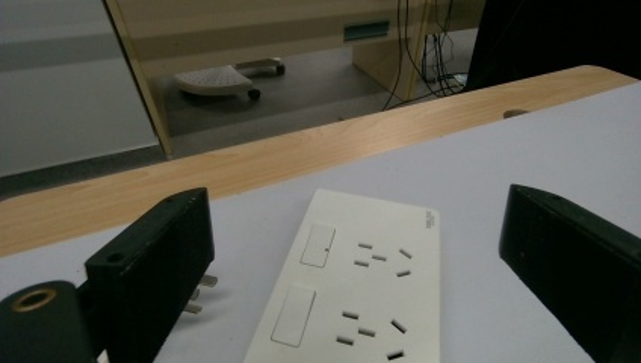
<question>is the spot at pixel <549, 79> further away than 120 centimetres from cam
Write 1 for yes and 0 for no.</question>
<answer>0</answer>
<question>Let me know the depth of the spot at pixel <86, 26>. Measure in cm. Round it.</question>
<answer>98 centimetres.</answer>
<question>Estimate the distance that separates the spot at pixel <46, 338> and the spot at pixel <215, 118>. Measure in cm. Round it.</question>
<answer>159 centimetres.</answer>
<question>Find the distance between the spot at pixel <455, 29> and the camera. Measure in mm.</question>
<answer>1498 millimetres.</answer>
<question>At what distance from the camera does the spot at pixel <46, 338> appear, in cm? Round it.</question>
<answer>5 centimetres.</answer>
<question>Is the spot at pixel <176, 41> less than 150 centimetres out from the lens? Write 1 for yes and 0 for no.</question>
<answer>1</answer>
